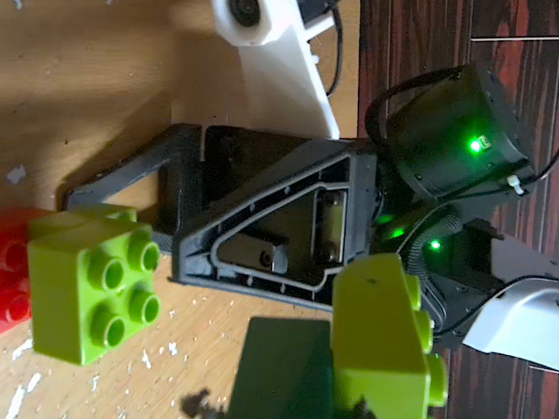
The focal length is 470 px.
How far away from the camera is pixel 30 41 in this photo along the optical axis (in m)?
0.171

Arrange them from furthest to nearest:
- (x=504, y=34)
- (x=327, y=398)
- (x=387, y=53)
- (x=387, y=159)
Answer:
(x=387, y=53)
(x=504, y=34)
(x=387, y=159)
(x=327, y=398)

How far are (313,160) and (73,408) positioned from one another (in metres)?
0.147

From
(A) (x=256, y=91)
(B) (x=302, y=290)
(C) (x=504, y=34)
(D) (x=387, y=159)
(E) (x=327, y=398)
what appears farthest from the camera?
(C) (x=504, y=34)

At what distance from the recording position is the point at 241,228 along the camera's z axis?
0.204m

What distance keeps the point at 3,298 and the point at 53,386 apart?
0.069 m

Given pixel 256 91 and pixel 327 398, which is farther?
pixel 256 91

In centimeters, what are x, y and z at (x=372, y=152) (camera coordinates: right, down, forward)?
(4.4, -2.6, 22.3)

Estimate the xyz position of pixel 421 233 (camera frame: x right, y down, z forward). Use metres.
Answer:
(0.080, 0.012, 0.269)

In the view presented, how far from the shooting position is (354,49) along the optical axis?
2.079 ft

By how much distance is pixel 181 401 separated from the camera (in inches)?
12.04

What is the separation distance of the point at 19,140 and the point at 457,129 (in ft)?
0.640

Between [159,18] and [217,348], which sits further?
[217,348]

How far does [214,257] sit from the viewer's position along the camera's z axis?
19.5 cm

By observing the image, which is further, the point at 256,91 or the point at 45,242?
the point at 256,91

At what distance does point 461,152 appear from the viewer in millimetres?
237

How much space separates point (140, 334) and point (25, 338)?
0.245 feet

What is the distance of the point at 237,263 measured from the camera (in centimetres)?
20.0

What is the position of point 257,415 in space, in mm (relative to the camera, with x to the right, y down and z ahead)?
(-4, 36, 93)

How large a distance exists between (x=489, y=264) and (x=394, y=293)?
20.4 centimetres

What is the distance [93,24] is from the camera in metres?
0.198

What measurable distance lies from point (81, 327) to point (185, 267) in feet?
0.192

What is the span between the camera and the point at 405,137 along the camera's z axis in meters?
0.251
